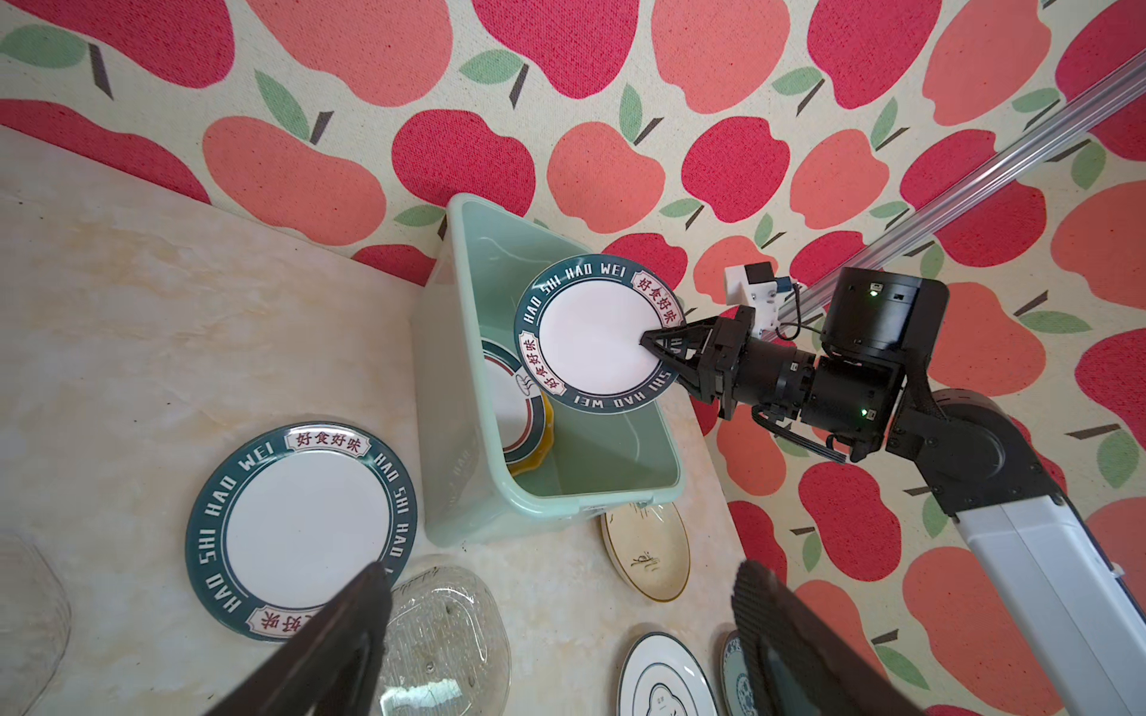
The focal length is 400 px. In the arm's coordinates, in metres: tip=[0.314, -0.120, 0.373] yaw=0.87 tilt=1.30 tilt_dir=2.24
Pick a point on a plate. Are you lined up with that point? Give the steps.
Plate: pixel (304, 505)
Spot straight below the gripper: (284, 713)
Error right in the picture ~ -0.043 m, after correcting for the viewing angle (in raw pixels, the point is right of the landing spot)
Error up in the picture ~ 0.140 m
Picture right, in the arm's axes = (cos(yaw), sin(yaw)) = (cos(0.87), sin(0.87)) = (0.645, 0.764)
Picture up, in the arm's axes = (-sin(yaw), cos(yaw)) = (-0.764, 0.645)
Move = error right * picture right + error up * picture up = -0.043 * (0.645, 0.764) + 0.140 * (-0.764, 0.645) = (-0.135, 0.057) m
New position = tip + move = (0.314, -0.120) + (-0.135, 0.057) = (0.179, -0.063) m
Distance to move = sqrt((-0.135)**2 + 0.057**2) = 0.147 m
Lined up (within 0.02 m)? 0.147 >= 0.02, so no
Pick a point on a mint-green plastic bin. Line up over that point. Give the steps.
Mint-green plastic bin: pixel (610, 463)
Spot straight below the gripper: (284, 713)
Error right in the picture ~ 0.270 m
Error up in the picture ~ 0.235 m
Picture right, in the arm's axes = (cos(yaw), sin(yaw)) = (cos(0.87), sin(0.87)) = (0.645, 0.764)
Picture up, in the arm's axes = (-sin(yaw), cos(yaw)) = (-0.764, 0.645)
Move = error right * picture right + error up * picture up = 0.270 * (0.645, 0.764) + 0.235 * (-0.764, 0.645) = (-0.005, 0.358) m
New position = tip + move = (0.314, -0.120) + (-0.005, 0.358) = (0.309, 0.238) m
Distance to move = sqrt((-0.005)**2 + 0.358**2) = 0.358 m
Lined up before the move (within 0.02 m)? 0.358 >= 0.02, so no
